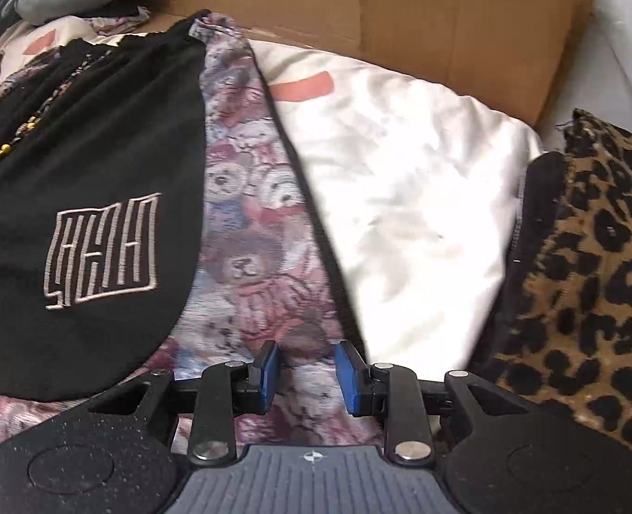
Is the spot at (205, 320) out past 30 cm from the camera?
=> nope
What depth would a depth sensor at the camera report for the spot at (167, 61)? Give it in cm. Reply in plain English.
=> Close to 32.0 cm.
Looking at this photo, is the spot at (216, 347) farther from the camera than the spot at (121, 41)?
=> nope
